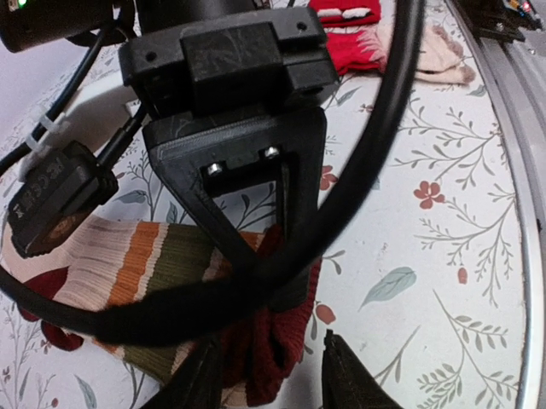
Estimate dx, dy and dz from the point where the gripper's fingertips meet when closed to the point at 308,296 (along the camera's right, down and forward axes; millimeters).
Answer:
(16, -11, 26)

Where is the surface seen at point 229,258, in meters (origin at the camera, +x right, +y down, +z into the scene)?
(-0.015, 0.022, 0.107)

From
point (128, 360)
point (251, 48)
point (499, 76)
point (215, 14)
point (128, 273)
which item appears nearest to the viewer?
point (251, 48)

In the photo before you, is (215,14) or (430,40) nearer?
(215,14)

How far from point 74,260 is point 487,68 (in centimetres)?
37.0

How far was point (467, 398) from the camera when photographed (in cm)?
8.6

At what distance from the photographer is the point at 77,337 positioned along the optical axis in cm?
13.6

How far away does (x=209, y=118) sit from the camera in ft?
0.309

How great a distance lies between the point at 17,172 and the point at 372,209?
16.9cm

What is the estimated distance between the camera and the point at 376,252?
0.136 m

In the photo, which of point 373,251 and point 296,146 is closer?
point 296,146

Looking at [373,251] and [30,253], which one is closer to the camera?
[30,253]

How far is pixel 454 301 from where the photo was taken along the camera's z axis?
0.112 m

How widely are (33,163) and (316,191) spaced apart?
0.113 m

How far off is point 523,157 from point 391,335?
148 millimetres

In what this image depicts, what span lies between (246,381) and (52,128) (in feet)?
0.420

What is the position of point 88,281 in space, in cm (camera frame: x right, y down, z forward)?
(-11.1, 4.9, 14.9)

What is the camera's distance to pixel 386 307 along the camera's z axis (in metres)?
0.120

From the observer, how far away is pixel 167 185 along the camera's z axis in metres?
0.094

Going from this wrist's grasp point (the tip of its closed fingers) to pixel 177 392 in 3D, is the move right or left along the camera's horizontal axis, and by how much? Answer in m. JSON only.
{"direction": "left", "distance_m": 0.023}

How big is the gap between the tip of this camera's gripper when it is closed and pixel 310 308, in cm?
3.1

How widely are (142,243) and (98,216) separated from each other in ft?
0.220

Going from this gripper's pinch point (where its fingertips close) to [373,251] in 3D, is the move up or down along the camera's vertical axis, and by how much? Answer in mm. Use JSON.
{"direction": "up", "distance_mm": 27}

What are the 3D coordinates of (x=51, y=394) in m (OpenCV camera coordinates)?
(-0.141, 0.125, 0.120)

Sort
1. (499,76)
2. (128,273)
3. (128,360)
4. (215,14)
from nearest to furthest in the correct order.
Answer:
(215,14) → (128,360) → (128,273) → (499,76)

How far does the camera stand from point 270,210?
16.3cm

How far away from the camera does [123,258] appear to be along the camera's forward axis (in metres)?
0.156
